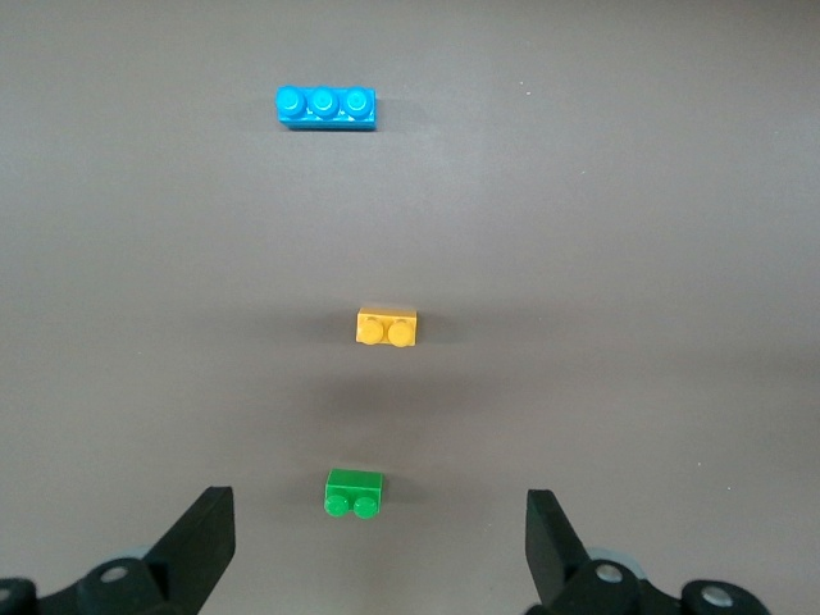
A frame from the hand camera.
Input: For a loop over y counting up from 0 in top-left-origin pixel coordinates, which is reached first, the blue three-stud brick at <323, 108> or the yellow block at <377, 326>?
Output: the blue three-stud brick
Input: Suppose the image is rotated 180 degrees. Which of the yellow block at <377, 326> or the blue three-stud brick at <323, 108> would end up nearer the bottom edge?
Output: the blue three-stud brick
